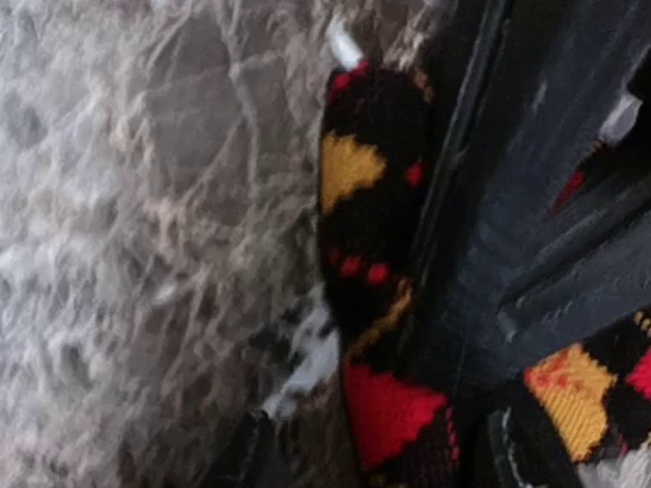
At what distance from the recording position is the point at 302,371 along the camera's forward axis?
0.099 m

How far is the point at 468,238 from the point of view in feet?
0.234

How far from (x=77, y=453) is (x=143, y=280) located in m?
0.030

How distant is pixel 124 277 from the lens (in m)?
0.089

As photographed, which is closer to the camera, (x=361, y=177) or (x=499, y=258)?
(x=499, y=258)

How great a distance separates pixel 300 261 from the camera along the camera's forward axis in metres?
0.101

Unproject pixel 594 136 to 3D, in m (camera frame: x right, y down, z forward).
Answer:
(0.031, -0.013, 0.061)

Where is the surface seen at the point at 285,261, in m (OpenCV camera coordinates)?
(-0.007, 0.003, 0.100)

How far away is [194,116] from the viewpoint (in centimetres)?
9.7

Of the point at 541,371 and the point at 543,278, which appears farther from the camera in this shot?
the point at 541,371

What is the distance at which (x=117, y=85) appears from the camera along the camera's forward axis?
0.301ft

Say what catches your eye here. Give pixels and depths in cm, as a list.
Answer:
- argyle sock [399, 415]: 9.0 cm

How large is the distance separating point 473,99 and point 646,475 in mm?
121

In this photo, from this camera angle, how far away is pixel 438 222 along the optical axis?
8.0 centimetres

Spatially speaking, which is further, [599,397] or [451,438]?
[599,397]

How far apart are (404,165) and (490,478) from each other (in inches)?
2.04

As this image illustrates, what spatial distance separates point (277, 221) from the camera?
100 millimetres

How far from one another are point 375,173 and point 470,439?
0.154 feet
